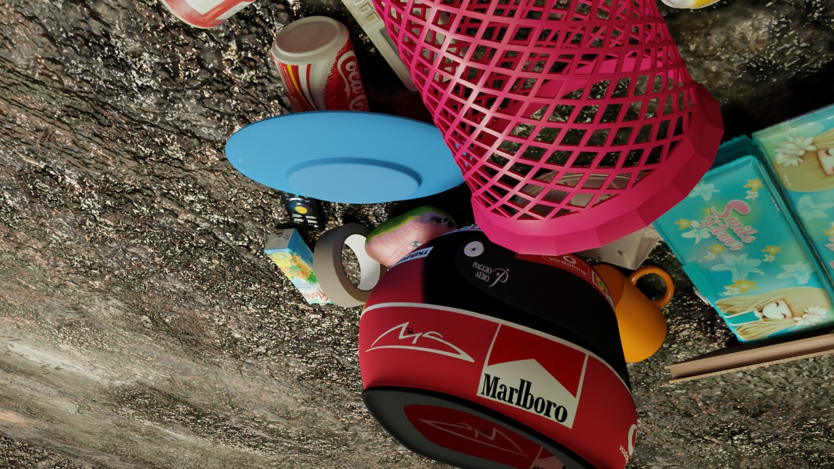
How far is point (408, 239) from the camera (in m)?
0.635
